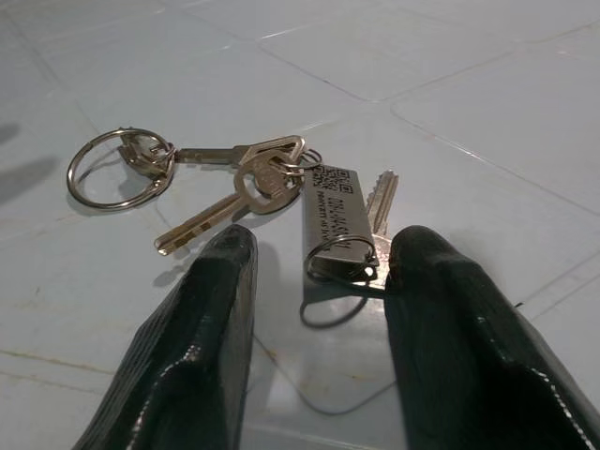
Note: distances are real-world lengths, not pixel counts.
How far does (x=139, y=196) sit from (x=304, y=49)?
14.2cm

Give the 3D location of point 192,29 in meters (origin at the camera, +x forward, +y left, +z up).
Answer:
(0.256, 0.072, 0.129)

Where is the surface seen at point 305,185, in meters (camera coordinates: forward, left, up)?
(0.125, -0.002, 0.012)

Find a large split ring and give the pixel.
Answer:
(110, 169)

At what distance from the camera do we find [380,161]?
0.487 feet

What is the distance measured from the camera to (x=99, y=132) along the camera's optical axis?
0.172 meters

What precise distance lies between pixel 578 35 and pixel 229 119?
207 mm

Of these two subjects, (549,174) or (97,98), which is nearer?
(549,174)

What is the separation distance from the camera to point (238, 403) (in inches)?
3.18

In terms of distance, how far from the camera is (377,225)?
12.0 cm

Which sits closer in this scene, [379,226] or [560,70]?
[379,226]

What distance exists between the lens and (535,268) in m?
0.109

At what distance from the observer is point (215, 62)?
0.721ft

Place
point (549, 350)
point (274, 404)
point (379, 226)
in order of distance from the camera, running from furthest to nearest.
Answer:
1. point (379, 226)
2. point (274, 404)
3. point (549, 350)

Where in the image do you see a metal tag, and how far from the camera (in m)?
[336,220], 0.109 m

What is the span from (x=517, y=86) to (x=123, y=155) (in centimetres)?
18.4

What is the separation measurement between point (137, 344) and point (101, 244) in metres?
0.070

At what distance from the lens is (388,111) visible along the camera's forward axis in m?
0.175

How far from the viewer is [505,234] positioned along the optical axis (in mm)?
119
